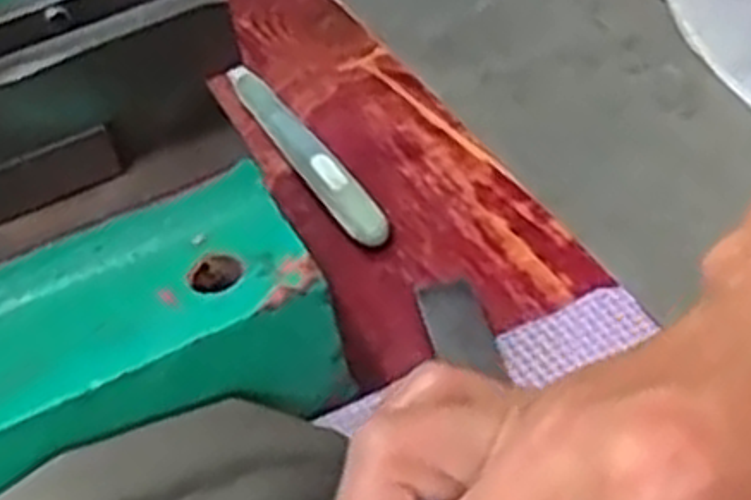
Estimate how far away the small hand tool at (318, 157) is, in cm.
44.5
